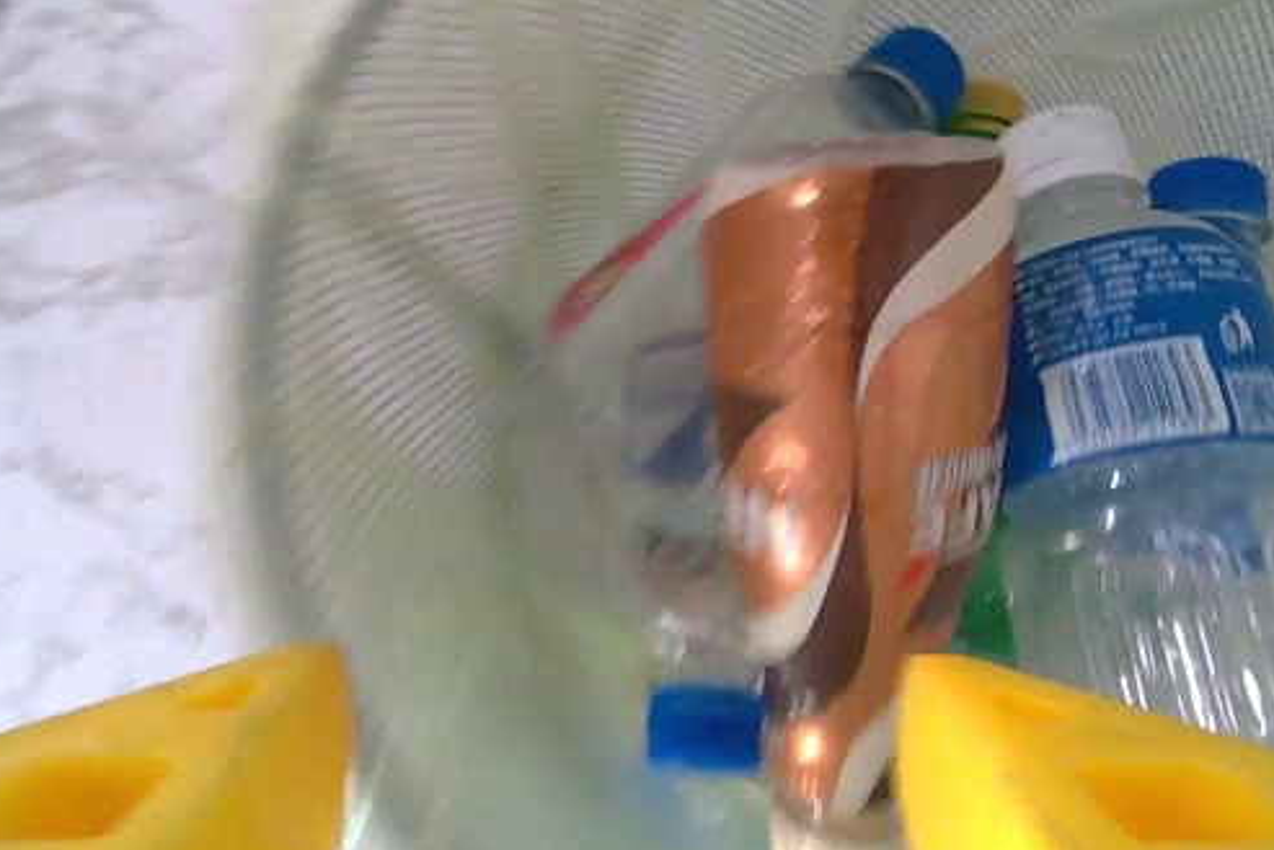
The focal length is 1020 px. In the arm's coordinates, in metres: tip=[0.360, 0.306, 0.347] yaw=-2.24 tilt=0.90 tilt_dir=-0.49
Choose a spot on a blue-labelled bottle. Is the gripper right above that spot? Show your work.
Blue-labelled bottle: pixel (1156, 412)
Going straight down, the gripper lands at: (767, 758)
Offset right in the image ≈ 0.079 m
Offset up in the image ≈ 0.058 m
Image right, in the arm's axes = (cos(yaw), sin(yaw)) = (cos(-2.24), sin(-2.24)) = (-0.620, -0.784)
Image up, in the arm's axes = (-sin(yaw), cos(yaw)) = (0.784, -0.620)
Move = offset right * image right + offset up * image up = 0.079 * (-0.620, -0.784) + 0.058 * (0.784, -0.620) = (-0.004, -0.098) m
Target = tip + move = (0.360, 0.306) + (-0.004, -0.098) = (0.356, 0.208) m
Length of the move = sqrt((-0.004)^2 + (-0.098)^2) = 0.098 m
Lined up (within 0.02 m)? 0.098 >= 0.02, so no
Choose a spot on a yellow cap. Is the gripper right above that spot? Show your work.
Yellow cap: pixel (991, 107)
Going straight down, the gripper lands at: (767, 758)
Offset right in the image ≈ 0.073 m
Offset up in the image ≈ 0.176 m
Image right, in the arm's axes = (cos(yaw), sin(yaw)) = (cos(-2.24), sin(-2.24)) = (-0.620, -0.784)
Image up, in the arm's axes = (-sin(yaw), cos(yaw)) = (0.784, -0.620)
Move = offset right * image right + offset up * image up = 0.073 * (-0.620, -0.784) + 0.176 * (0.784, -0.620) = (0.093, -0.166) m
Target = tip + move = (0.360, 0.306) + (0.093, -0.166) = (0.453, 0.140) m
Length of the move = sqrt(0.093^2 + (-0.166)^2) = 0.190 m
Lined up (within 0.02 m)? 0.190 >= 0.02, so no
